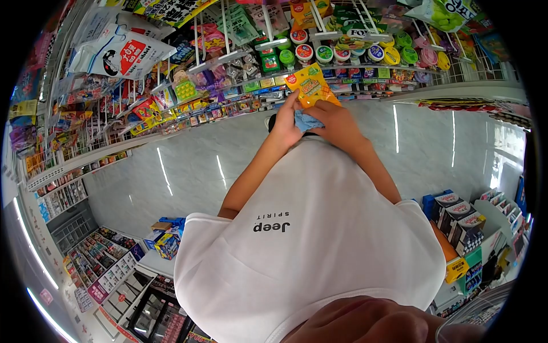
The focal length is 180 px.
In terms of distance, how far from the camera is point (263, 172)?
414mm

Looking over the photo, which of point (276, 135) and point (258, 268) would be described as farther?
point (276, 135)

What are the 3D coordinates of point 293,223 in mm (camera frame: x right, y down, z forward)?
(33, 68, 229)

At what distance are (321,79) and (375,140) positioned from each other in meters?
1.190

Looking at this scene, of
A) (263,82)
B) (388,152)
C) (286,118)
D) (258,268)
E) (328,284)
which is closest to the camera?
(328,284)

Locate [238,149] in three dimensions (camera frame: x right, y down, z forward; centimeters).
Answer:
(-28.2, -21.7, 155.6)

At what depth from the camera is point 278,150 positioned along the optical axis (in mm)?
407

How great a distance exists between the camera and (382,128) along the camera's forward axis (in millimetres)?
1185

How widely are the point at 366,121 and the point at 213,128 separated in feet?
4.429

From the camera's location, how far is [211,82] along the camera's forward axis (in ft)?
1.766

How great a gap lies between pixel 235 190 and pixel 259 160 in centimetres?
9.5

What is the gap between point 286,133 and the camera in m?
0.391

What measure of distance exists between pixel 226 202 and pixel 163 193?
2006 millimetres

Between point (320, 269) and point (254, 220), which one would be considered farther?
point (254, 220)

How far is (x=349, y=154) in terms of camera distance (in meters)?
0.369

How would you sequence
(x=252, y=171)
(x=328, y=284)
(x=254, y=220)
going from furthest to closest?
(x=252, y=171), (x=254, y=220), (x=328, y=284)

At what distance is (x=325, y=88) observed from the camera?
376 millimetres

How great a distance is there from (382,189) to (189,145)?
1.768m

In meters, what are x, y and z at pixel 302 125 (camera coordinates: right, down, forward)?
(0.072, -0.106, 0.373)

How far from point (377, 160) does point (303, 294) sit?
338mm

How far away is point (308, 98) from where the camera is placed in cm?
39.3

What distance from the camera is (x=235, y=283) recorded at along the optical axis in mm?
177
